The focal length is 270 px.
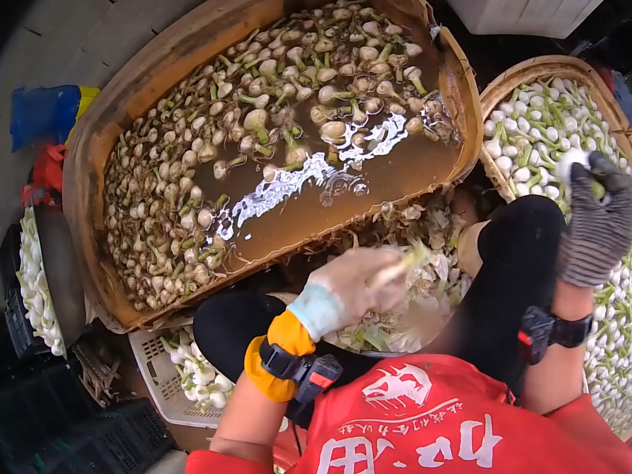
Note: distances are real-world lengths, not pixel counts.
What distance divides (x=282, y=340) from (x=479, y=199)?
725mm

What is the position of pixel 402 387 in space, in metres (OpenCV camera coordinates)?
(0.094, 0.176, 0.271)

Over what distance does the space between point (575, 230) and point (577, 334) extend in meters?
0.112

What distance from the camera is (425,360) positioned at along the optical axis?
1.167 ft

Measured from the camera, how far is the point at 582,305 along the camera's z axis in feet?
0.533

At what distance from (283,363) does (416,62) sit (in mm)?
699

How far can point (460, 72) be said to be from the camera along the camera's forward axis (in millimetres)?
437

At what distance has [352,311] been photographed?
0.994 feet

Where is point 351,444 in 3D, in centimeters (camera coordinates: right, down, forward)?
(2.3, 18.2, 18.8)

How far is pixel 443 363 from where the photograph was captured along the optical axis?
0.341 meters

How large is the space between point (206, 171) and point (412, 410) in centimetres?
69.0

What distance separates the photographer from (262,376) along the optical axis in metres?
0.282

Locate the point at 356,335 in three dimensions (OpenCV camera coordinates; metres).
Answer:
(0.102, 0.261, 0.684)

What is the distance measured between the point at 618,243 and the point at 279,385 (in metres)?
0.384

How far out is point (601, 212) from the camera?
134mm

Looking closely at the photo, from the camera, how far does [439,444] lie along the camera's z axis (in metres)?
0.173

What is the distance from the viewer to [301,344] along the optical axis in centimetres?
28.9
